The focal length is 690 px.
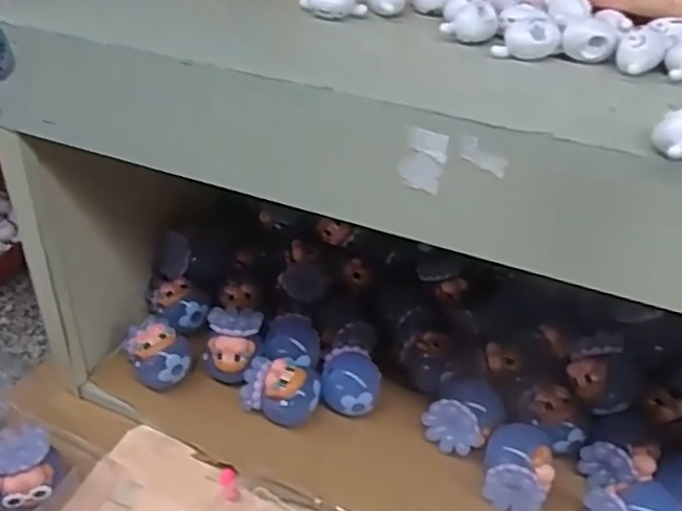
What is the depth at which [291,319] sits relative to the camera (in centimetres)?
50.5

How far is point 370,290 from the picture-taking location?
53.8 centimetres

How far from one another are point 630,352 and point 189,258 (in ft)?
1.06

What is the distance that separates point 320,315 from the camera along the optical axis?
51.6 cm

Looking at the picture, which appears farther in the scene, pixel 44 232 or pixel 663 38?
pixel 44 232

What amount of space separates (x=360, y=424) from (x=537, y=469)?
4.70 inches

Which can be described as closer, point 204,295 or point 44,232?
point 44,232

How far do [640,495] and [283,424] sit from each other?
218 mm

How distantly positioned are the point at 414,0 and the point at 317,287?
239 millimetres

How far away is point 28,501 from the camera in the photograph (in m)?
0.39

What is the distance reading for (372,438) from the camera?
47.2 cm

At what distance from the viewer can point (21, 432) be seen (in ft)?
1.32

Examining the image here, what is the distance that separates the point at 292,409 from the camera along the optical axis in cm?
45.2

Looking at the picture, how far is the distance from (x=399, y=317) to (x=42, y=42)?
31.1 cm

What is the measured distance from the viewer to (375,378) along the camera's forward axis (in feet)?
1.55

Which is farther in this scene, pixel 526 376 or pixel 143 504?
pixel 526 376

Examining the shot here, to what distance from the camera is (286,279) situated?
1.749ft

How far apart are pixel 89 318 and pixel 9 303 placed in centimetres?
14.8

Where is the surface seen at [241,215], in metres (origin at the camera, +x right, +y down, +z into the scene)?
(-0.081, -0.033, 0.556)

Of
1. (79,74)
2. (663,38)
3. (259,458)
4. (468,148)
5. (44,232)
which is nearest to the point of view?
(468,148)

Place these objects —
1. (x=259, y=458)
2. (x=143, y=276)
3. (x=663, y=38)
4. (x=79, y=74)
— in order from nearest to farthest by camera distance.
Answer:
(x=663, y=38), (x=79, y=74), (x=259, y=458), (x=143, y=276)

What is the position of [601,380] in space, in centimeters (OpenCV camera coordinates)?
(16.4, 7.9, 44.9)

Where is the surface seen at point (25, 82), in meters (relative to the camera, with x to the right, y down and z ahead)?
(-0.158, -0.087, 0.338)
